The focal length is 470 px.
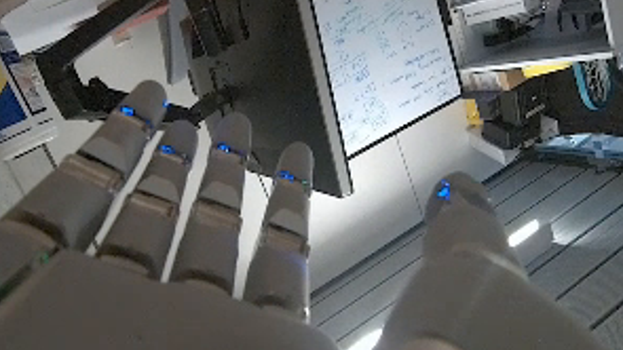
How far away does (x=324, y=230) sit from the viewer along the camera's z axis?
9.104 ft

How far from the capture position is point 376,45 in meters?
2.453

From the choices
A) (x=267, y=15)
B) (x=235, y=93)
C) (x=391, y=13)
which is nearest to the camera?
(x=267, y=15)

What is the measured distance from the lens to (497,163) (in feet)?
10.643

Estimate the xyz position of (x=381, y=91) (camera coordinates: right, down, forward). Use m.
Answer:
(0.364, -0.411, 2.496)

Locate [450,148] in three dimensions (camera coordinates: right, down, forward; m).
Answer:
(0.902, -0.162, 3.090)

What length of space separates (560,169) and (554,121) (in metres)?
0.329

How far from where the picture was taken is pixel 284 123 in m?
0.856

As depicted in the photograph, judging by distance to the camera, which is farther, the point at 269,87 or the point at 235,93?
the point at 235,93

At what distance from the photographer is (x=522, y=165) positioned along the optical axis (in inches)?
128.63

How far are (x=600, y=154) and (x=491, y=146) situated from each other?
0.634m

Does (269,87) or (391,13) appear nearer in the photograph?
(269,87)

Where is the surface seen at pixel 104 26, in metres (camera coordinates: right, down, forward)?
(-0.305, -0.202, 0.672)

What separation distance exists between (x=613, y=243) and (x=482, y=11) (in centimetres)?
126.9

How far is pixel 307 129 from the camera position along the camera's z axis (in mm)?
805

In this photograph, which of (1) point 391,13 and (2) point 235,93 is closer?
(2) point 235,93

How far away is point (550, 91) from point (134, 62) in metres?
2.315

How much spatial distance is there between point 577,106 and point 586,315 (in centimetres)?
121.3

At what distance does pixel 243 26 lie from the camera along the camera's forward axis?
85.2 centimetres

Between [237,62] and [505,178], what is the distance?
8.841 feet

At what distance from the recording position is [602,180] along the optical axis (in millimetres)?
2785

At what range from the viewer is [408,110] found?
258.0cm

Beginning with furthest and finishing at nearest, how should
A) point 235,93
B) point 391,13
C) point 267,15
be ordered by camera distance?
point 391,13, point 235,93, point 267,15
